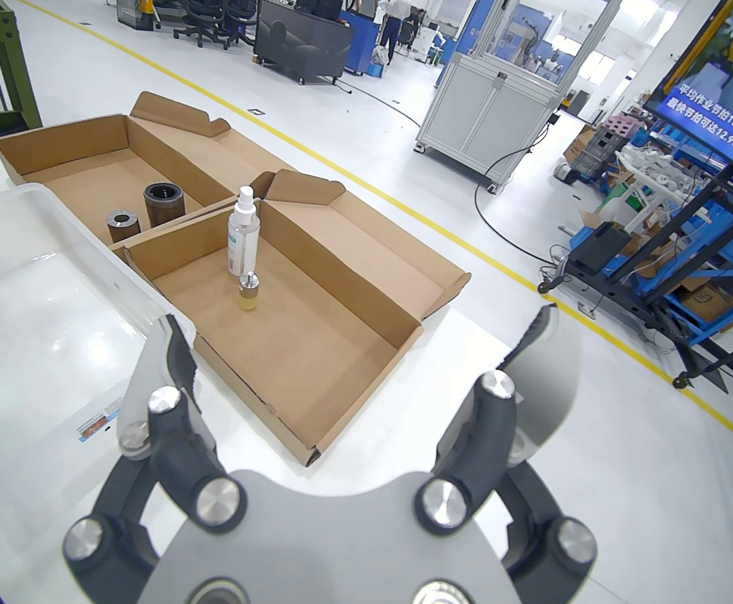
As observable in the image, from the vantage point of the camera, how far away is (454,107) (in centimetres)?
241.3

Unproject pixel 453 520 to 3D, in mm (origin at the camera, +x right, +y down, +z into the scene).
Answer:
(16, 40, 56)

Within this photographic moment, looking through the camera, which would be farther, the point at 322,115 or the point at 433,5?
the point at 433,5

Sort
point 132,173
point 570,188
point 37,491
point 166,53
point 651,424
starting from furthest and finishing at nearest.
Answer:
point 570,188 → point 166,53 → point 651,424 → point 132,173 → point 37,491

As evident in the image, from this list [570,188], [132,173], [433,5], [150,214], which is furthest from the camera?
[433,5]

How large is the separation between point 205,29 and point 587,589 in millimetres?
5632

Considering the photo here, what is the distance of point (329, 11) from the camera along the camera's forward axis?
9.029ft

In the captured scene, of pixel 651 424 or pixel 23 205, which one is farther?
pixel 651 424

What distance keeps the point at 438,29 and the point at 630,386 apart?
6472 mm

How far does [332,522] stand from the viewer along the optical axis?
56 mm

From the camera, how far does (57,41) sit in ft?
7.126

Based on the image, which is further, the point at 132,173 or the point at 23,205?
the point at 132,173

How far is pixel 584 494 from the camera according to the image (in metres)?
1.083

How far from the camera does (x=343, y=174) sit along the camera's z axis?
205.6 centimetres

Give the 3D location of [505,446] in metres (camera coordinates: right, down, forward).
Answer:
(0.033, 0.035, 0.074)

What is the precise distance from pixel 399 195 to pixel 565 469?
1.763 metres

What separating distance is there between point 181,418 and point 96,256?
0.351 meters

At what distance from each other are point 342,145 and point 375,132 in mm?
586

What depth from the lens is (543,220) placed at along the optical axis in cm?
259.7

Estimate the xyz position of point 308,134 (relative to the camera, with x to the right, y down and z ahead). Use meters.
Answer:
(-0.465, -1.331, 2.318)

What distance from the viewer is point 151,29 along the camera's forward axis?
3.095 m

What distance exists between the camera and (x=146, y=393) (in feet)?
0.269

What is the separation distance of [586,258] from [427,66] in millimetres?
6132
